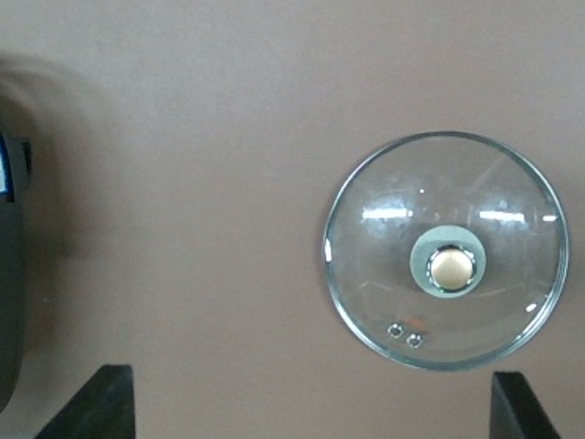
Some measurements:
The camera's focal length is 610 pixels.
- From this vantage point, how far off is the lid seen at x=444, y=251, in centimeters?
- It's 53.7 centimeters away.
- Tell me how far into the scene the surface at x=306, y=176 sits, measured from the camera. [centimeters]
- Roughly 60.3 centimeters.
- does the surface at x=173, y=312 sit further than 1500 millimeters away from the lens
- nope
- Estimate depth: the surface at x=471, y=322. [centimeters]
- Its depth is about 60.2 centimeters.
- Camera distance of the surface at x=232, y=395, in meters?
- The depth is 0.650 meters.
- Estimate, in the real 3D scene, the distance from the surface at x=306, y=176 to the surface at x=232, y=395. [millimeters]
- That's roughly 241 millimeters.
